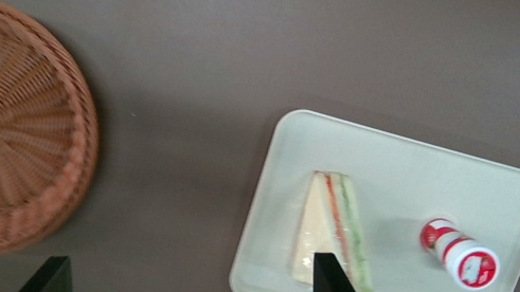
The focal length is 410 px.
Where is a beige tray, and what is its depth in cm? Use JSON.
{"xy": [408, 178], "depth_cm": 52.7}
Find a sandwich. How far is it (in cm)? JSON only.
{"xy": [330, 220], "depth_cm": 52.1}
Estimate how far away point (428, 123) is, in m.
0.519
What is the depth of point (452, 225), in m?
0.520
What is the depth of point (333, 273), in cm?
12.9
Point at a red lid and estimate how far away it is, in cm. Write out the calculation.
Pixel: (460, 252)
Edge pixels: (444, 267), (473, 239)
Apparent size = √((473 − 444)² + (267 − 239)²) = 40 px
True size ≈ 4.5 cm
Depth = focal length × true size / apparent size = 410 × 4.5 / 40 = 46.1 cm
